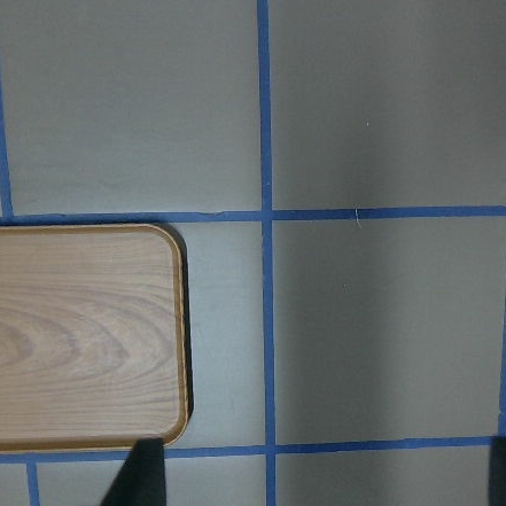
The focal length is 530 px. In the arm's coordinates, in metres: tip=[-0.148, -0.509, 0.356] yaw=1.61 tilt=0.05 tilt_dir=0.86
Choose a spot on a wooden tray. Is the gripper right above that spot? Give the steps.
Wooden tray: at (38, 337)
Where the gripper would land: (280, 265)
Gap right in the picture ≈ -0.237 m
Gap up in the picture ≈ -0.067 m
Picture right, in the arm's axes = (cos(yaw), sin(yaw)) = (cos(1.61), sin(1.61)) = (-0.039, 0.999)
Picture up, in the arm's axes = (-sin(yaw), cos(yaw)) = (-0.999, -0.039)
Move = gap right × picture right + gap up × picture up = -0.237 × (-0.039, 0.999) + (-0.067) × (-0.999, -0.039) = (0.076, -0.234) m
Target = tip + move = (-0.148, -0.509) + (0.076, -0.234) = (-0.072, -0.743) m
Length of the move = √(0.076² + (-0.234)²) = 0.246 m
Lined up (within 0.02 m)? 0.246 ≥ 0.02, so no
